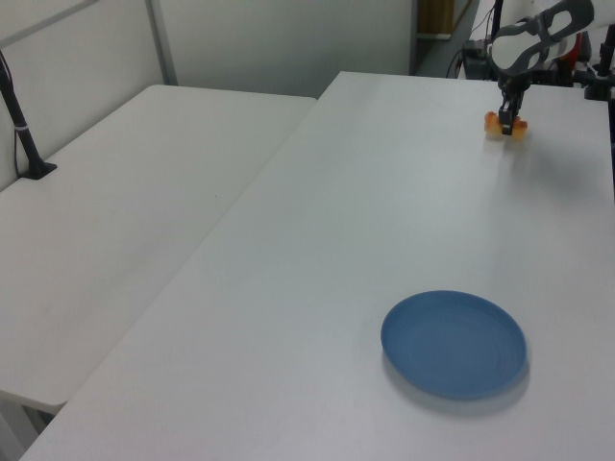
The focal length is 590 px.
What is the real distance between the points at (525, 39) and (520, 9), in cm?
13.8
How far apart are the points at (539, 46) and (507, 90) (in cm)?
25.9
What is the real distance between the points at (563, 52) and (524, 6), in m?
0.13
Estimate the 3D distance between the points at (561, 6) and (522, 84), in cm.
31.9
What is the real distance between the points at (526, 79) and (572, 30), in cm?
30.4
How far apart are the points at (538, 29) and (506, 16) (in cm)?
17.9
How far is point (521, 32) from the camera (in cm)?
115.2
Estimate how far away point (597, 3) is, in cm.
101.5
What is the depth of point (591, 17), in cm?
102.9
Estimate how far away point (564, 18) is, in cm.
106.0
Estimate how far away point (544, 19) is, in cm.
109.7
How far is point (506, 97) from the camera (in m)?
1.40
